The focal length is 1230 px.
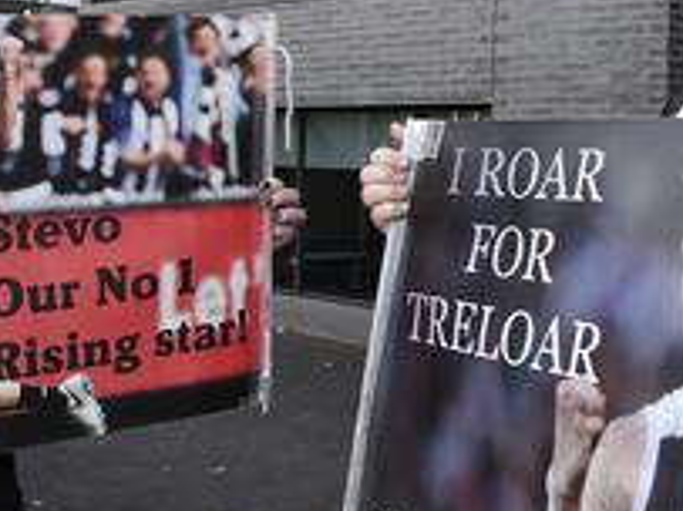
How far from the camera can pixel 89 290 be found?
2.34 m

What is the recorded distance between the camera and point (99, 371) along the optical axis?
7.68ft

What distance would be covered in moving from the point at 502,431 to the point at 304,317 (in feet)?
32.6

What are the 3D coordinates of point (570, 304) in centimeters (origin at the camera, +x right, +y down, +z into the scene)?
(34, 7, 183)

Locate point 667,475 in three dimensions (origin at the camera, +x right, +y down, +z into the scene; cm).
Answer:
(45, 30, 166)

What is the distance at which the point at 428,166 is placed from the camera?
6.95 feet

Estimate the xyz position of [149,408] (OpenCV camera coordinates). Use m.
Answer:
(-0.37, 0.30, 2.39)

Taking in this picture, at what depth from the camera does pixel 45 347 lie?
2299mm

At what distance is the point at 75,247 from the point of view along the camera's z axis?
2.33 metres

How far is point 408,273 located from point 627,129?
0.49m

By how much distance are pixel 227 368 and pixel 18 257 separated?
469mm

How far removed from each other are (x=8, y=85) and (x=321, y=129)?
9.39 m

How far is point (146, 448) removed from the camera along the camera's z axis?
7.46m

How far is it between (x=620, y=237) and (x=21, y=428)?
3.77 feet

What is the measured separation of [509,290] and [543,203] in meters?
0.15

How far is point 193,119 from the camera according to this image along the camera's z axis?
245 centimetres

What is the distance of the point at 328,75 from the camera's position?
434 inches

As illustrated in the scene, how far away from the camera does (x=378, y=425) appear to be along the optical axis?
2123mm
